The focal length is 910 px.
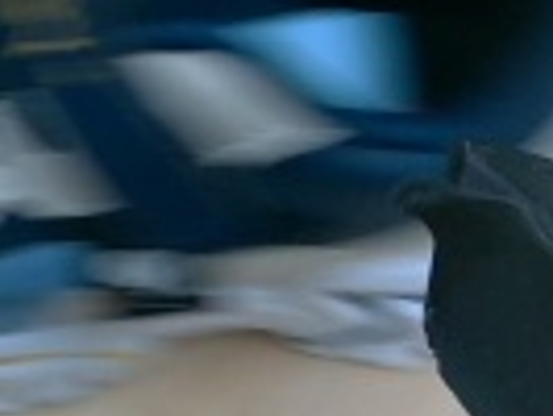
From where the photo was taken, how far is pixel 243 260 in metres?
0.193

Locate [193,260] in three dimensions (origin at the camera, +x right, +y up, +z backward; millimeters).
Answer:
(-18, -11, -190)

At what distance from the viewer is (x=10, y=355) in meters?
0.196

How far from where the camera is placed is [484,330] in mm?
101

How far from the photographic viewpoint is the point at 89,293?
19.4 centimetres

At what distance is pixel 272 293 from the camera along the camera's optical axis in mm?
201

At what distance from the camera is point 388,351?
8.45 inches

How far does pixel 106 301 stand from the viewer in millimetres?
196

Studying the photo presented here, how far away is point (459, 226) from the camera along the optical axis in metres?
0.104

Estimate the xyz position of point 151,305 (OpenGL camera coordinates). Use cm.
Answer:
(-2.8, -2.2, -19.9)

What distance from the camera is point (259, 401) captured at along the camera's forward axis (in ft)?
0.678
